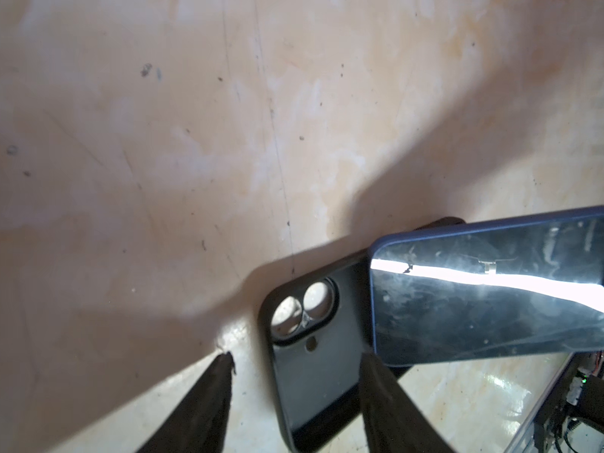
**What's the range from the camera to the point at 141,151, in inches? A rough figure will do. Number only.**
3

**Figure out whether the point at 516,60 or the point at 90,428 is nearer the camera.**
point at 90,428

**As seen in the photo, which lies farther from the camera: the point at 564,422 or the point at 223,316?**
point at 564,422

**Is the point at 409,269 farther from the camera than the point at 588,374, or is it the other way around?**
point at 588,374

